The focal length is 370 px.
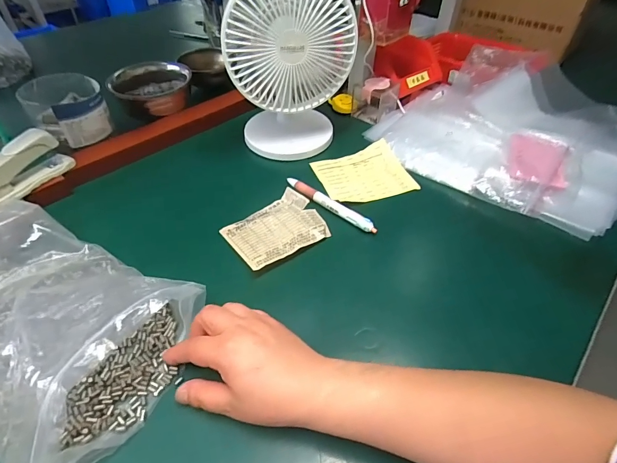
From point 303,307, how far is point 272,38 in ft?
1.073

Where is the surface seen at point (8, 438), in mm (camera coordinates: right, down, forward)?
(-213, 147, 263)

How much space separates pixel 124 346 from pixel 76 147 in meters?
0.320

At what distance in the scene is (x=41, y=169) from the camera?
0.462 meters

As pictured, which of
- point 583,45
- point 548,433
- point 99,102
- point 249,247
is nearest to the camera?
point 548,433

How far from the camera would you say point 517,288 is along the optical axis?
1.489ft

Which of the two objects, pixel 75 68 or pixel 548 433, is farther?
pixel 75 68

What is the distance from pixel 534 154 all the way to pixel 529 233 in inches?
5.16

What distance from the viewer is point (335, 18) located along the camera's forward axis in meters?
0.448

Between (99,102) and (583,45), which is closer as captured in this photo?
(99,102)

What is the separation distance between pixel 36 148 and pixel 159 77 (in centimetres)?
23.3

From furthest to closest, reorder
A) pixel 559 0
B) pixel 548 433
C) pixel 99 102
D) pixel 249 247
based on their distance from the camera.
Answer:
pixel 559 0 → pixel 99 102 → pixel 249 247 → pixel 548 433

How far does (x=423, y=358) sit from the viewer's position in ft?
1.707

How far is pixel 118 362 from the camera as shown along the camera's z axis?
328 millimetres

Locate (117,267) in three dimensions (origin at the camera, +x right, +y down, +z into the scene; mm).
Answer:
(-199, 37, 387)

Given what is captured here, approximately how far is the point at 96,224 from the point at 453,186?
499 mm

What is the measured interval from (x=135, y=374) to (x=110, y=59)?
0.750m

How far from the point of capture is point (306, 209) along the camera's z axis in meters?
0.449

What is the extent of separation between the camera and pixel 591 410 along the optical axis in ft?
0.819

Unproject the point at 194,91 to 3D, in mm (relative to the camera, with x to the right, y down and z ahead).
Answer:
(-206, -255, 672)

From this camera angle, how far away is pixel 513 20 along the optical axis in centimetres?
76.4

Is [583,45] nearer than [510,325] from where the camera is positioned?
No

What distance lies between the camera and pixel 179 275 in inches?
24.52
